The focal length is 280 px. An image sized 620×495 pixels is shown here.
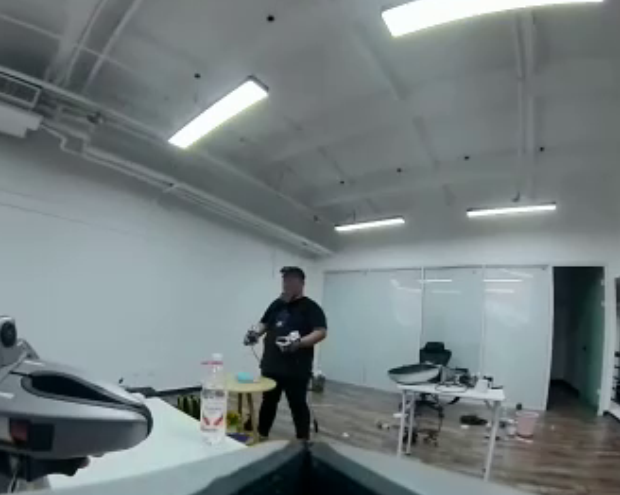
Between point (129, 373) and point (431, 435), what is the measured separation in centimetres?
365.5

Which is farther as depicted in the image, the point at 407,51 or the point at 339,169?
the point at 339,169

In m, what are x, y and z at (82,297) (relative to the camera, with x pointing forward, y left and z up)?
(2.749, 2.629, -0.466)

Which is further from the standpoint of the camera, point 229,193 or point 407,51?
point 229,193

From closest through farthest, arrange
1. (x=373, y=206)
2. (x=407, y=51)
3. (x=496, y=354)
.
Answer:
(x=407, y=51) → (x=496, y=354) → (x=373, y=206)

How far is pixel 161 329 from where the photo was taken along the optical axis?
343.4 centimetres

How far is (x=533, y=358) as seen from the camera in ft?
11.672

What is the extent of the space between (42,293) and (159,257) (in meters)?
1.520

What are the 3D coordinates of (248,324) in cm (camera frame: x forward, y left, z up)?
(461.6, 104.4, -127.1)

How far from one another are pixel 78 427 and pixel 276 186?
17.036 ft

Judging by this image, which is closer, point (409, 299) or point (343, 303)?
point (409, 299)

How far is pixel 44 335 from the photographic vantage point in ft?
7.658

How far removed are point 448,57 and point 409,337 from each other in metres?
4.178

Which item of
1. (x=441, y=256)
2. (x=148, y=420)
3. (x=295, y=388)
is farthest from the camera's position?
(x=441, y=256)

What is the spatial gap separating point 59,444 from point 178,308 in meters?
4.035

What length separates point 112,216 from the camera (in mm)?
3193

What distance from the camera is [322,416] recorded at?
3104mm

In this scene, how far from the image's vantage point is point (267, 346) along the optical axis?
230.4cm

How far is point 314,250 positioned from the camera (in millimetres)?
5858

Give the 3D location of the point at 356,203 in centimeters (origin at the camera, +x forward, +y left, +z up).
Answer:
(557.0, -89.0, 86.9)

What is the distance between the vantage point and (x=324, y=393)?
4.199m

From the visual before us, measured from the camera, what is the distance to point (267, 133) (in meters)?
3.872

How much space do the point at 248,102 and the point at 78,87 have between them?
2.075m
